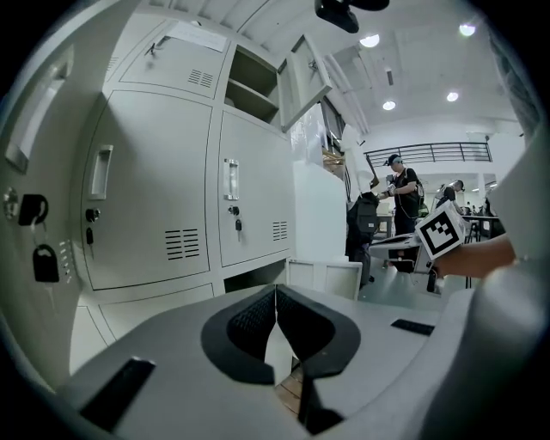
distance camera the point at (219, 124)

The point at (219, 124) sits about 28.0 centimeters away.

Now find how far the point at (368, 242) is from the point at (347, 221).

About 30.2 centimeters, straight-line.

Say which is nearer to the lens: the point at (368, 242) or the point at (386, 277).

The point at (368, 242) is in front.

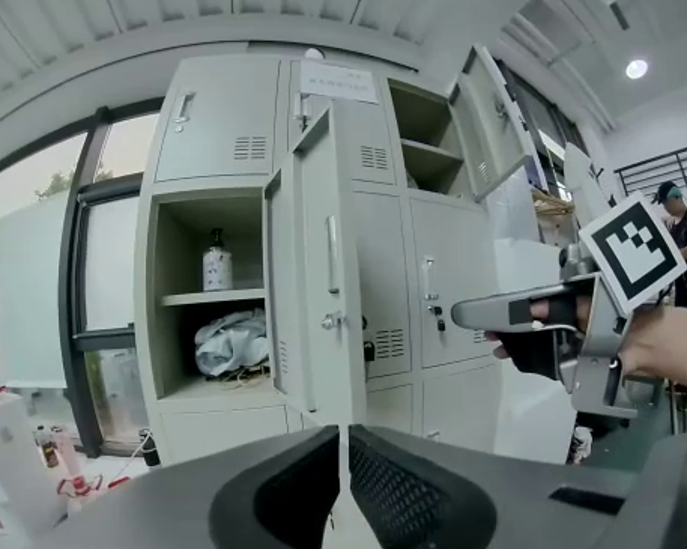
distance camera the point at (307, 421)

The point at (307, 421) sits about 40.0 centimeters away.

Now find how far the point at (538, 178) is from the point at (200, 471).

About 248.2 centimeters, straight-line.

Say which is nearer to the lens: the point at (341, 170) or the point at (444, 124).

The point at (341, 170) is in front.

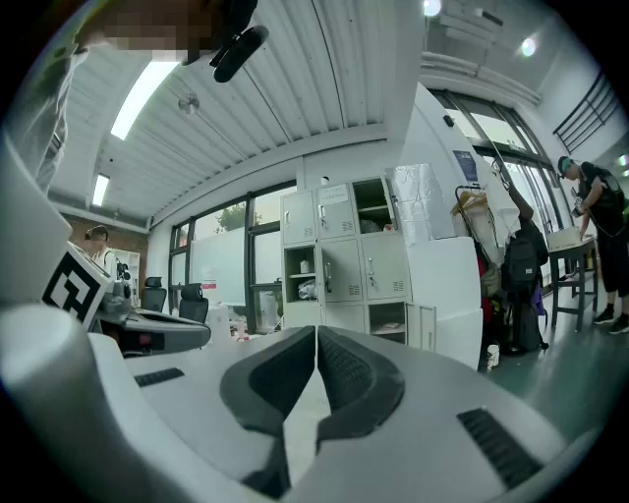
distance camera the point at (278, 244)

The point at (278, 244) sits about 203.2 centimeters away.

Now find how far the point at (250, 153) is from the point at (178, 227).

About 290.3 centimeters, straight-line.

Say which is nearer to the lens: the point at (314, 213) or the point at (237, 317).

The point at (314, 213) is in front.

